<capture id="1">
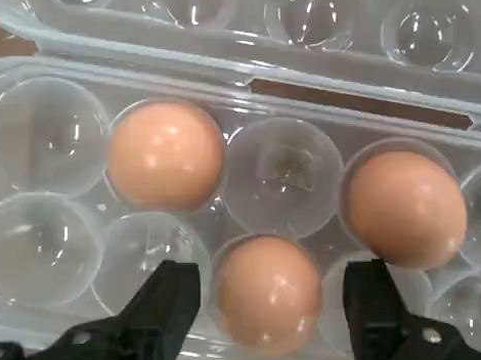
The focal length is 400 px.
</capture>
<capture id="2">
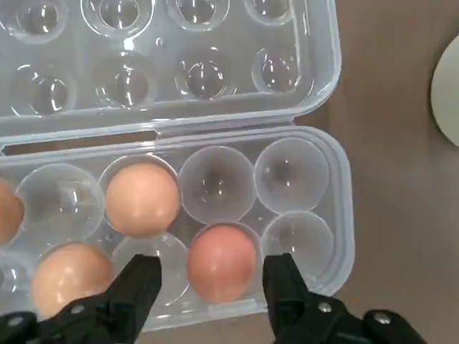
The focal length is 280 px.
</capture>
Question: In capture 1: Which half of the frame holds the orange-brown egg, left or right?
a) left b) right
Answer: b) right

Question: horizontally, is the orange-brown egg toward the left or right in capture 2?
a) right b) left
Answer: b) left

